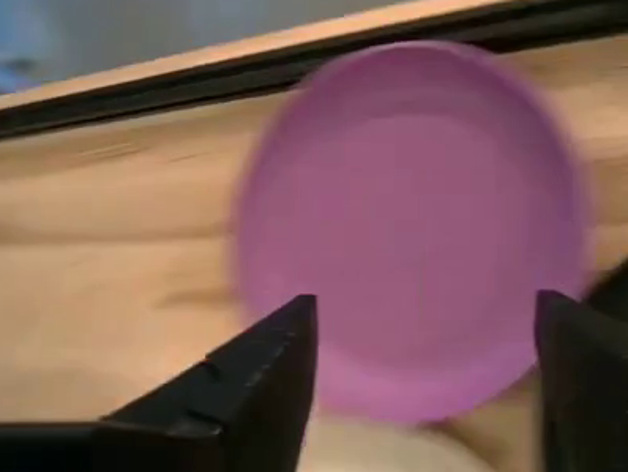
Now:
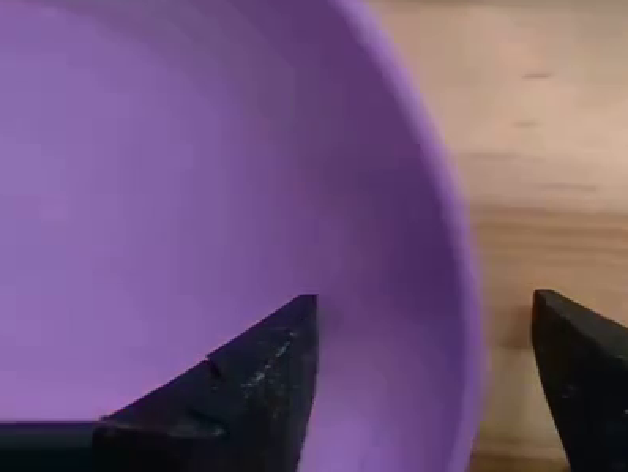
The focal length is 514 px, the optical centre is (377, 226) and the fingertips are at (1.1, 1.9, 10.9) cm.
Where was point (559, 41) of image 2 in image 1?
[618, 90]
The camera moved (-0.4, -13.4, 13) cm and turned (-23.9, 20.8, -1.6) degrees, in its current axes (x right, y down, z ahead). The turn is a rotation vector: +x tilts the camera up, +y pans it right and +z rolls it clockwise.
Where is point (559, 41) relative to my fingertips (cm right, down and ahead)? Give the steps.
Match in image 1: (618, 90)
Lens distortion: small
Corrected for the turn = (618, 90) rotated by (23.9, -20.8, 1.6) degrees = (448, -149)
Shift in y = -149 - 41 = -190 px
Pixels from centre = -149 - 226 = -375 px
Depth = (focal length * move down - pixels from centre * move ahead) / shift = (514 * (-13.4) - (-375) * 13) / (-190) = (-6887.6 - (-4875)) / (-190) = -2012.6 / (-190) = 10.6 cm
Right of the camera = (x - centre x) * depth / focal length = (559 - 377) * 10.6 / 514 = 3.8 cm
Down from the camera = (y - centre y) * depth / focal length = (41 - 226) * 10.6 / 514 = -3.8 cm
Offset = (right, down, depth) - fingertips = (3.8, -3.8, 10.6) - (1.1, 1.9, 10.9) = (2.7, -5.7, -0.3) cm
Between the fingers? no
